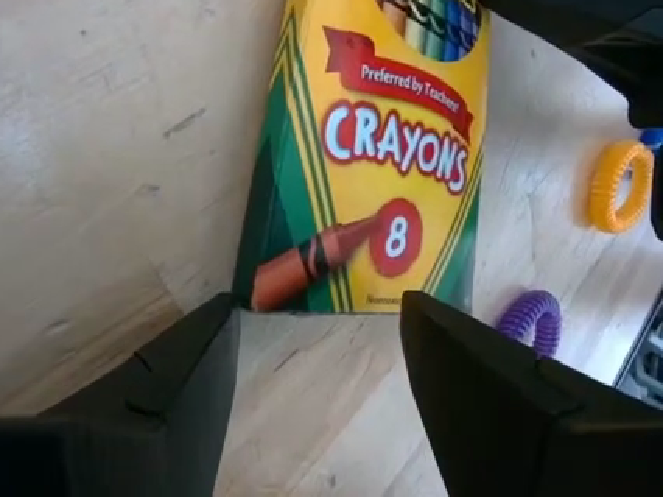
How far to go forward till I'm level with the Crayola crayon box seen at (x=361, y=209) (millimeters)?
Roughly 7 mm
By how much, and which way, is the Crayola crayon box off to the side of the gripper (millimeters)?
Right by 8 mm
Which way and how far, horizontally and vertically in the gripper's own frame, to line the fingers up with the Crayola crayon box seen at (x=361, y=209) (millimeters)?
Right by 8 mm, up by 20 mm
